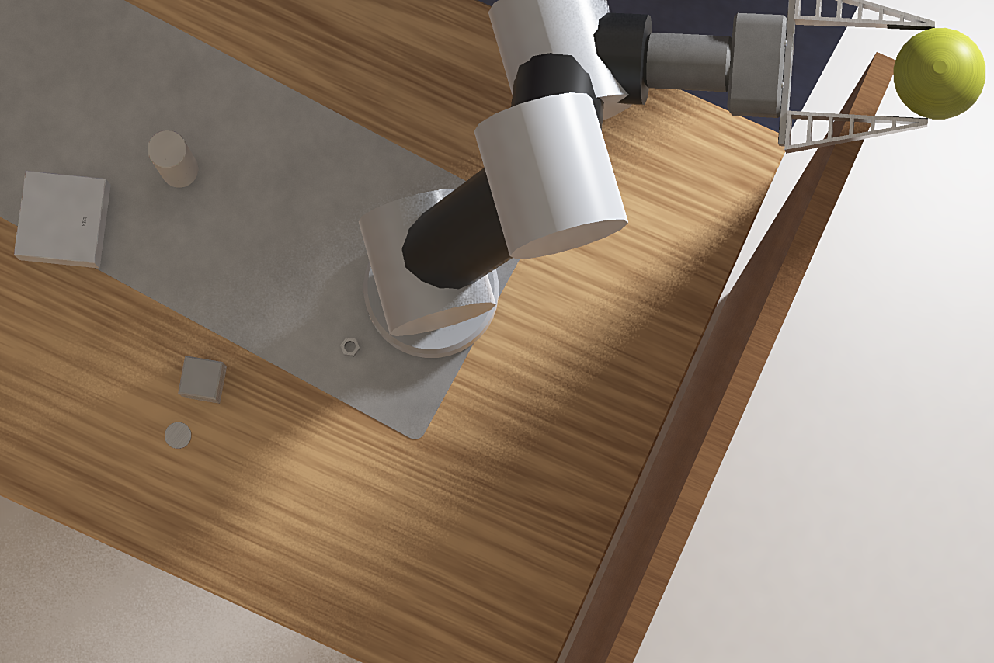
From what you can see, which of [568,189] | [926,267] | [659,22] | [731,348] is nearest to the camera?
[568,189]

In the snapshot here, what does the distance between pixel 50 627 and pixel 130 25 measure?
107.2cm

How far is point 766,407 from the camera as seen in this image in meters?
3.063

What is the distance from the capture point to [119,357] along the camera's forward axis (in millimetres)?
2180

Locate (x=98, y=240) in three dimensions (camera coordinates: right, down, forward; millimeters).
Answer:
(-376, -86, 2169)

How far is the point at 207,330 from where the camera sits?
7.165ft

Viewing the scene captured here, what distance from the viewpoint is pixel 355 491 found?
216.1cm

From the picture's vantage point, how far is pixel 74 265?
218.7 cm

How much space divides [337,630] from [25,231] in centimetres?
47.6

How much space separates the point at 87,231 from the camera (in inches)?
85.30

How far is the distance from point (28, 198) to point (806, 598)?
129.5cm

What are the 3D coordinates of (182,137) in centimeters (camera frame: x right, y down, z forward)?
(-29.0, -17.9, 212.2)

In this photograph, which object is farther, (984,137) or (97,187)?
(984,137)

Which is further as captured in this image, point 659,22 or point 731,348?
point 659,22

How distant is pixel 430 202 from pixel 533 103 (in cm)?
24.1

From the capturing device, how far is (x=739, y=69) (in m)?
1.848

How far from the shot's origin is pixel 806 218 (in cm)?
187.6

